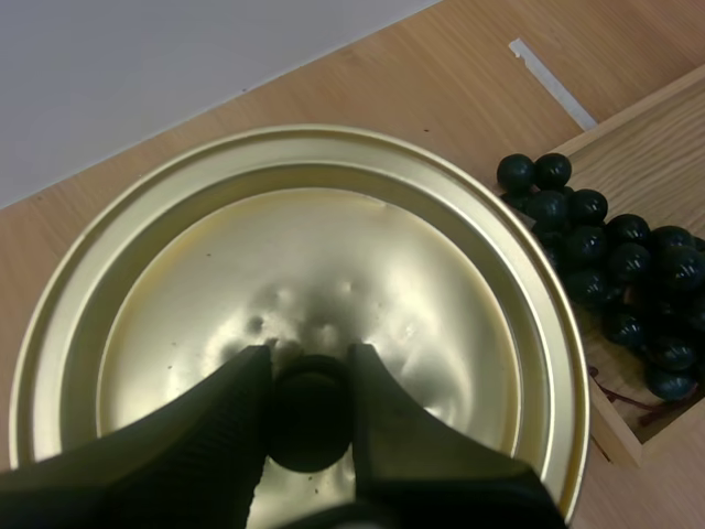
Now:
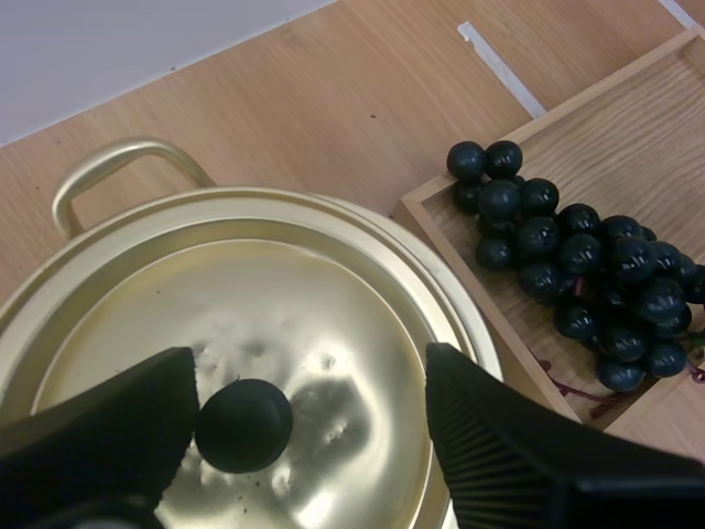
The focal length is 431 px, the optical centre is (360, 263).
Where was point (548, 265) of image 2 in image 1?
[595, 272]
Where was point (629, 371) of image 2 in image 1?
[679, 380]
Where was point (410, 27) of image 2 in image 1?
[462, 45]
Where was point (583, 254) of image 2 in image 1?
[631, 262]
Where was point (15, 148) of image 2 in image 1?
[113, 162]
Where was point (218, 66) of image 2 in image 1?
[285, 86]
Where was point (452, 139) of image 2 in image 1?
[502, 152]
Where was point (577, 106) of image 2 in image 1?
[629, 118]
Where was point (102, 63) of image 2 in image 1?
[185, 86]
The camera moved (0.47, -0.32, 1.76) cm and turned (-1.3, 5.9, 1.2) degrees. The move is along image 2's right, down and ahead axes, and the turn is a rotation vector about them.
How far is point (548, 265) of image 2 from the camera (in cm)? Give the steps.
Same point in image 1: (595, 272)
Lens distortion: small
Without the rotation = (595, 272) rotated by (1.3, -5.9, -1.2) degrees = (540, 258)
Disparity in x = 540 − 548 = -8 px, too small to triangulate
Depth by eye ≈ 20.5 cm
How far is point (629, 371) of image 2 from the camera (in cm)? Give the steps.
Same point in image 1: (679, 380)
Lens distortion: small
Without the rotation = (679, 380) rotated by (1.3, -5.9, -1.2) degrees = (616, 356)
Disparity in y = 356 − 371 = -15 px
Pixels from centre = 356 − 263 = 93 px
Depth = (focal length × move down − pixels from centre × move ahead) / disparity = (431 × (-0.32) − 93 × 1.76) / (-15) = (-137.92 − 163.68) / (-15) = -301.6 / (-15) = 20.1 cm
